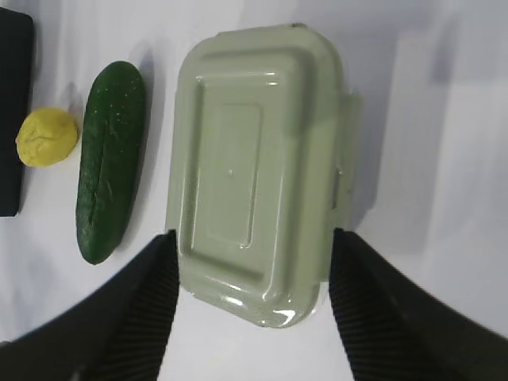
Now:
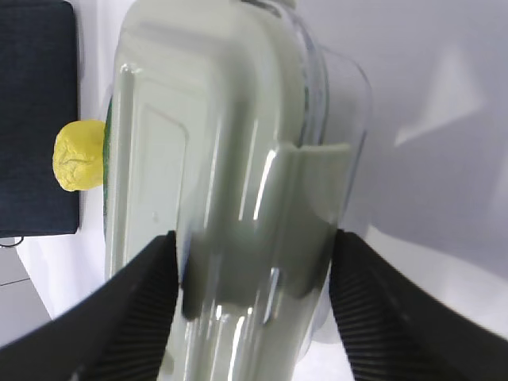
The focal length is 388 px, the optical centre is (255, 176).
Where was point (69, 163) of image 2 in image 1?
[36, 140]
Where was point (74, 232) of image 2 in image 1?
[13, 215]
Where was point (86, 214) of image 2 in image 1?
[30, 197]
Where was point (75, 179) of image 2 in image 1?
[38, 154]
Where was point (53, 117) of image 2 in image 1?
[8, 109]
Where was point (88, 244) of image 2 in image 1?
[29, 224]
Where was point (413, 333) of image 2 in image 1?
on the gripper
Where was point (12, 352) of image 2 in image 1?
on the gripper
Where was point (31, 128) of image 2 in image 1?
out of view
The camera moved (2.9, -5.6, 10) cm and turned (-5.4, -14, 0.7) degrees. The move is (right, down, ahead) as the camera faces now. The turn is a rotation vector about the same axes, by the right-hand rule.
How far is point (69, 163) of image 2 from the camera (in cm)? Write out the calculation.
Match in image 1: (36, 140)
Lens distortion: small
Corrected for the turn = (36, 140) rotated by (5.4, 14, -0.7) degrees = (145, 110)
Shift in x = 145 - 69 = 76 px
Pixels from centre = 145 - 255 = -110 px
Depth = (focal length · move right - pixels from centre · move ahead) / shift = (388 · 2.9 - (-110) · 10) / 76 = (1125.2 - (-1100)) / 76 = 2225.2 / 76 = 29.3 cm
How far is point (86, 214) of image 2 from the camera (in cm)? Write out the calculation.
Match in image 1: (30, 197)
Lens distortion: small
Corrected for the turn = (30, 197) rotated by (5.4, 14, -0.7) degrees = (143, 162)
Shift in x = 143 - 86 = 57 px
Pixels from centre = 143 - 255 = -112 px
Depth = (focal length · move right - pixels from centre · move ahead) / shift = (388 · 2.9 - (-112) · 10) / 57 = (1125.2 - (-1120)) / 57 = 2245.2 / 57 = 39.4 cm
